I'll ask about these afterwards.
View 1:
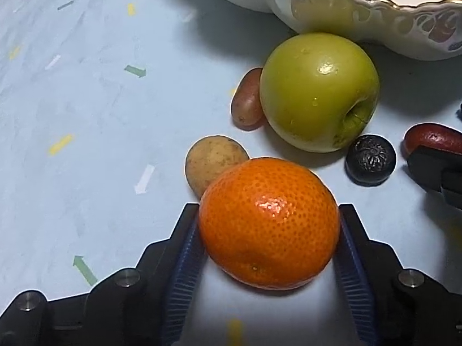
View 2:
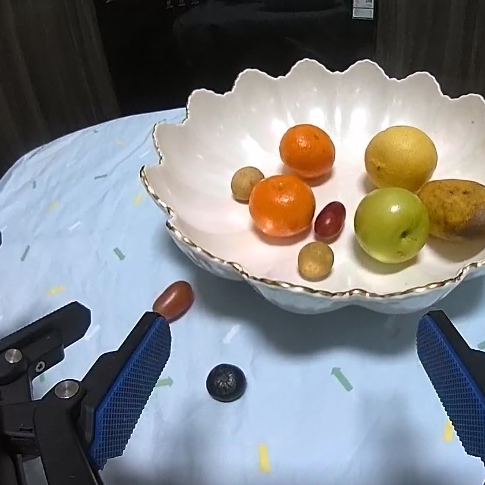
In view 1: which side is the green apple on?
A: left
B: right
B: right
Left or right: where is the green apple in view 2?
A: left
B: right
B: right
